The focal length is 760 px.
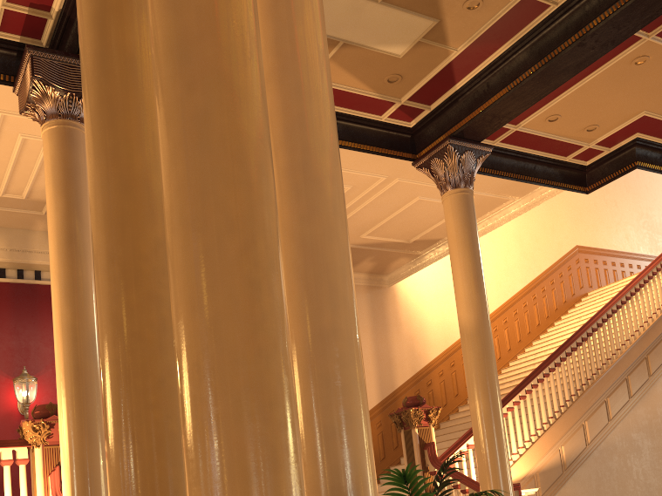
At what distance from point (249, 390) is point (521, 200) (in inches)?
400

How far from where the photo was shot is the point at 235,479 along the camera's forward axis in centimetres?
200

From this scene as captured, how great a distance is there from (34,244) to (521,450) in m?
7.19

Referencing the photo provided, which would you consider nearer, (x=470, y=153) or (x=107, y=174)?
(x=107, y=174)

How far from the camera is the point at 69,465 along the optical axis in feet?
18.4

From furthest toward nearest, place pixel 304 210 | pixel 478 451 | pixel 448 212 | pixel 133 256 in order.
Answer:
pixel 448 212
pixel 478 451
pixel 304 210
pixel 133 256

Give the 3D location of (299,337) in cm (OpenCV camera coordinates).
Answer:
(-13, 39, 334)

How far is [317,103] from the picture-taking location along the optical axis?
371 cm

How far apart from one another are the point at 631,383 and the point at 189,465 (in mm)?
10621

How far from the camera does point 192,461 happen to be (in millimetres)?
2083

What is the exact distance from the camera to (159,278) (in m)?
2.99

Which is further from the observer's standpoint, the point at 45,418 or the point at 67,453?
the point at 45,418

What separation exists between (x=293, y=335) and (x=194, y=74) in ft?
4.31

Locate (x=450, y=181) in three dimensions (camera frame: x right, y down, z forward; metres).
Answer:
(1.32, -0.71, 8.79)

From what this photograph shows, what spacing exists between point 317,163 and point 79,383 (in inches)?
127

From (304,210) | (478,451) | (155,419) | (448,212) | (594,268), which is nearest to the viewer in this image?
(155,419)

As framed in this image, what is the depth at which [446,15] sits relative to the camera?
7267mm

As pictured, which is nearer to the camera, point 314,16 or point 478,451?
point 314,16

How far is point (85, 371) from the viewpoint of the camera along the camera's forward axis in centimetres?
587

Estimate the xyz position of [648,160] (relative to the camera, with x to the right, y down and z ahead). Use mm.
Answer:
(4088, -1097, 10178)

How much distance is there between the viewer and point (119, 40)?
3296 millimetres

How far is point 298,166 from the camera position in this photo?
358 cm

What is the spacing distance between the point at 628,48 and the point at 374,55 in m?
2.58
